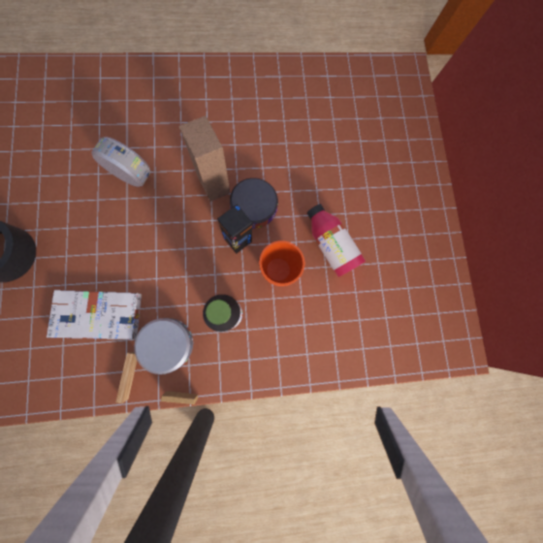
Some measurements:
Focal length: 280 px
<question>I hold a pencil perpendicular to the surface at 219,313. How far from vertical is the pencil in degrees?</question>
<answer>0</answer>
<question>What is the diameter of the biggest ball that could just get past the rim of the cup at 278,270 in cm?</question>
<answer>7</answer>
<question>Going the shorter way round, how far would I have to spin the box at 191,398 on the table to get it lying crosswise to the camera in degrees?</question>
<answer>7</answer>
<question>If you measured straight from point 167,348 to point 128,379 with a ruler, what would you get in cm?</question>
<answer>8</answer>
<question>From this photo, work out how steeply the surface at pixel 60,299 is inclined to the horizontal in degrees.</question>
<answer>0</answer>
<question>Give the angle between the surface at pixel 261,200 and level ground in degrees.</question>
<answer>0</answer>
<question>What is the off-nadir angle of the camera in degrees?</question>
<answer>10</answer>
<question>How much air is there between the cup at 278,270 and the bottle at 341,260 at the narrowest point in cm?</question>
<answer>5</answer>
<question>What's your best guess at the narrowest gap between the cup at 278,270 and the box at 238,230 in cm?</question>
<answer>3</answer>
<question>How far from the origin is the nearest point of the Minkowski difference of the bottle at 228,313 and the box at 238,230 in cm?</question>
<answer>8</answer>
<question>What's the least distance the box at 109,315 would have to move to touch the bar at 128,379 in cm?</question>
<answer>2</answer>
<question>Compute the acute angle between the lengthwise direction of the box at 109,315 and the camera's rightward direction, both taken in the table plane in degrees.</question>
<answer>2</answer>
